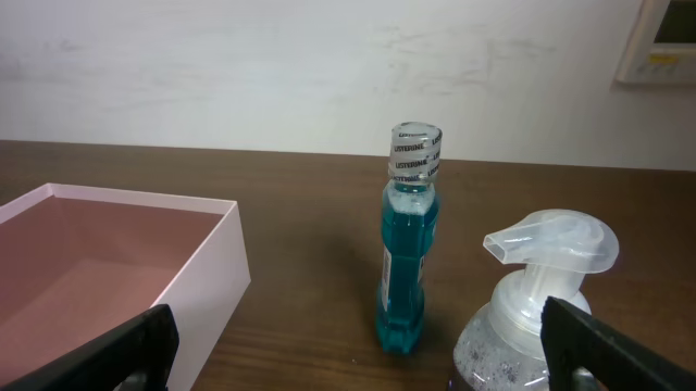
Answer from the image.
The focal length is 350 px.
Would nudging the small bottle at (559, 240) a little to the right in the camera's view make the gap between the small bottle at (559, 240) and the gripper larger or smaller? Larger
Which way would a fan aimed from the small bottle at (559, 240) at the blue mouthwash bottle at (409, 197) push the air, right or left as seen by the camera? Left
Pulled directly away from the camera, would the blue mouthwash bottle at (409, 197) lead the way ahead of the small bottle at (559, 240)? Yes
